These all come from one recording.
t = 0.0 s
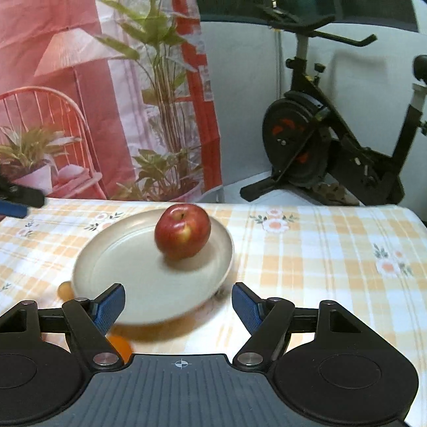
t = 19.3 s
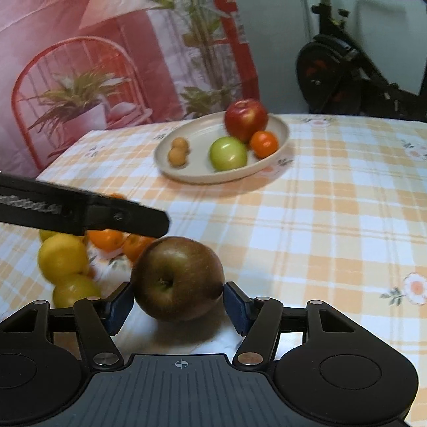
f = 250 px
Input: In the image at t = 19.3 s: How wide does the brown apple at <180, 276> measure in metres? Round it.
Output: 0.05 m
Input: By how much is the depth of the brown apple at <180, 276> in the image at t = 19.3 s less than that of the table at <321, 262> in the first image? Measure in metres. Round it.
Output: 0.13 m
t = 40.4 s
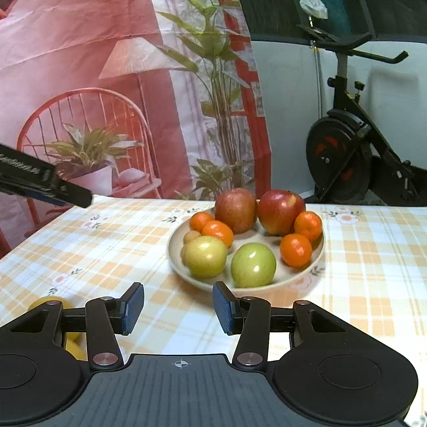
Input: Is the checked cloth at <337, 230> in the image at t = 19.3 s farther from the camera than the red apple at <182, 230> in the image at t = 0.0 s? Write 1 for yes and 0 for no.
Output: 0
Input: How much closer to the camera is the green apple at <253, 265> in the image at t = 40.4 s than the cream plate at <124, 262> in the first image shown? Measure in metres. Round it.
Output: 0.09 m
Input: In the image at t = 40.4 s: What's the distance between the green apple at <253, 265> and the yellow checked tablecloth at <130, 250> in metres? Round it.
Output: 0.21 m
